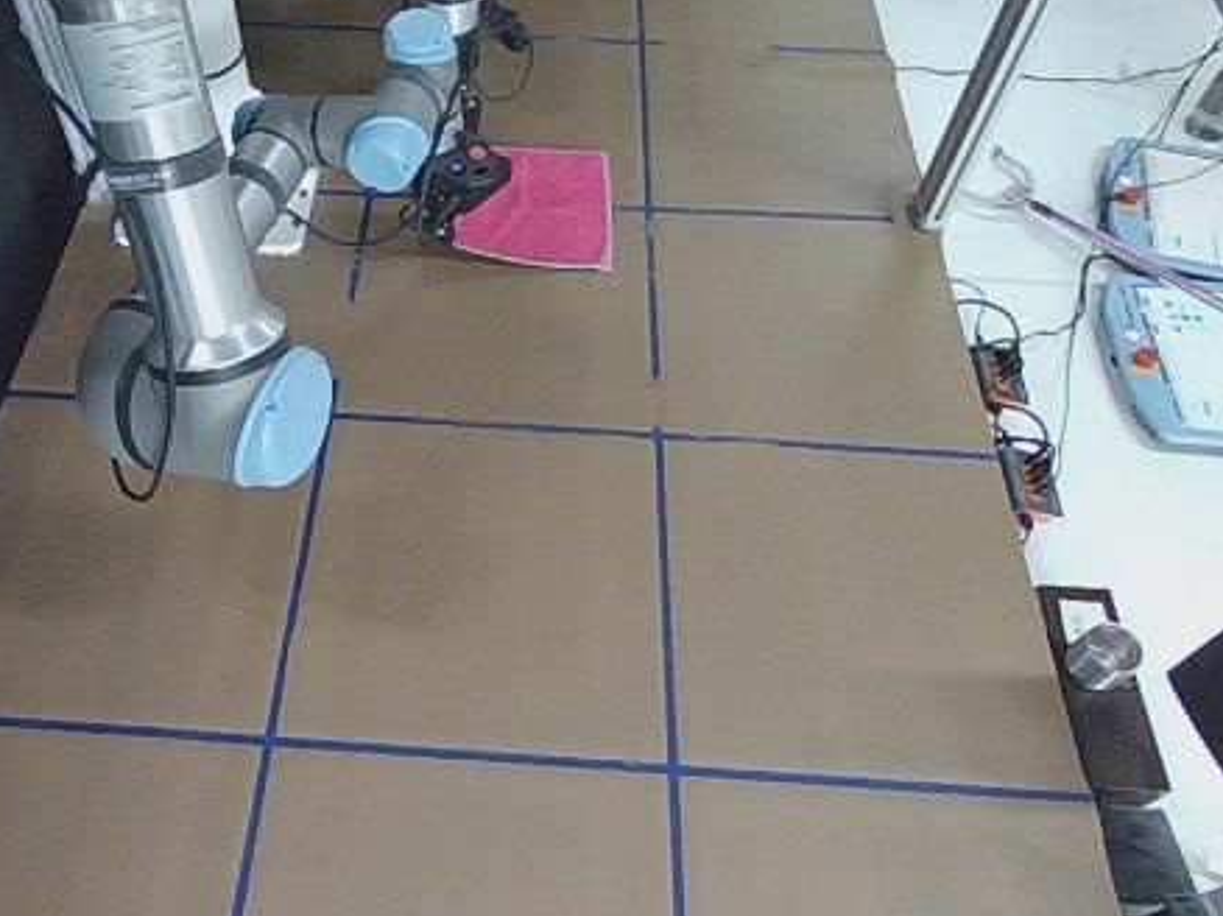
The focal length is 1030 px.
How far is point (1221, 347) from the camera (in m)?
1.422
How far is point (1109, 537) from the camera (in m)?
1.270
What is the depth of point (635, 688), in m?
1.053
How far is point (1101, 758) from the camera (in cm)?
104.7
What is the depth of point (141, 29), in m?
0.661
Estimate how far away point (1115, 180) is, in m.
1.614
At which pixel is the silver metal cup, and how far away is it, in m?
(1107, 654), 1.087 m
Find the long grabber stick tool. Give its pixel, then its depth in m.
(1026, 191), 1.618 m
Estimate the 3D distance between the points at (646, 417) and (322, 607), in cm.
45.3
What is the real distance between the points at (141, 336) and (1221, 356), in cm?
142.6
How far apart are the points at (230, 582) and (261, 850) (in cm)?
28.7
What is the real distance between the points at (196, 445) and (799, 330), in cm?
84.0
